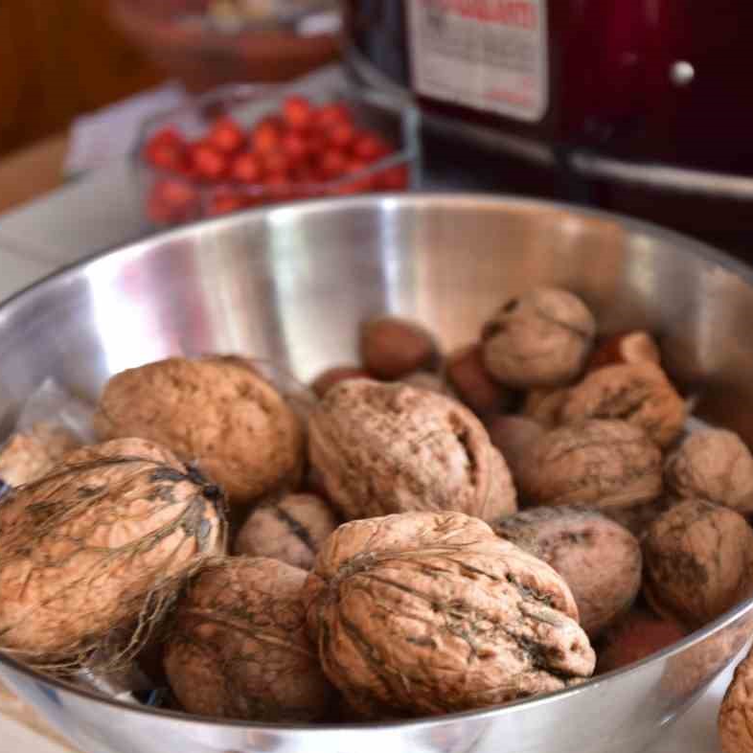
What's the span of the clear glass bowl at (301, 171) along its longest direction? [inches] 3.6 inches
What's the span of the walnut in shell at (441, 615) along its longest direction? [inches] 2.2 inches
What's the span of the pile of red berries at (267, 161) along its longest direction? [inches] 3.0 inches
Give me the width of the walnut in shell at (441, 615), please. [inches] 1.6 inches
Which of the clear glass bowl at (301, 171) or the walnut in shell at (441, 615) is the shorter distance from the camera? the walnut in shell
